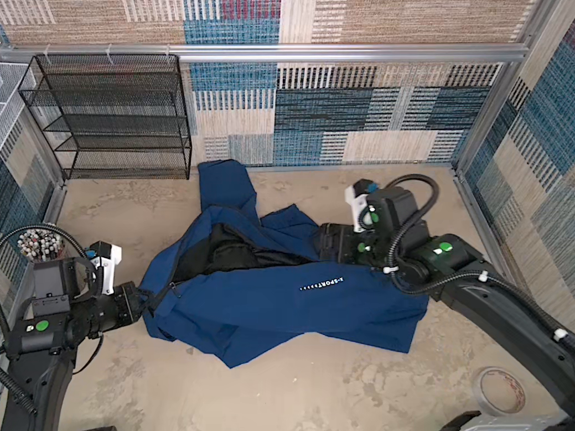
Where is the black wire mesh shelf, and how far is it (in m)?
(103, 116), 1.119 m
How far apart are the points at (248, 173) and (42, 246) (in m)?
0.583
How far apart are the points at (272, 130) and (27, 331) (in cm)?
81.8
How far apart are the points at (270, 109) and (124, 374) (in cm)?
72.8
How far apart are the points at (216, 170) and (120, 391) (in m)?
0.623
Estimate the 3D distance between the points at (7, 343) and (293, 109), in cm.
84.6
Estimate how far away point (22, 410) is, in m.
0.460
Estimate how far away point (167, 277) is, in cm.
81.3
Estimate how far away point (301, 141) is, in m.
1.201
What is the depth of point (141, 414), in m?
0.817
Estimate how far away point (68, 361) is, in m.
0.535
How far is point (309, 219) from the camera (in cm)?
109.4
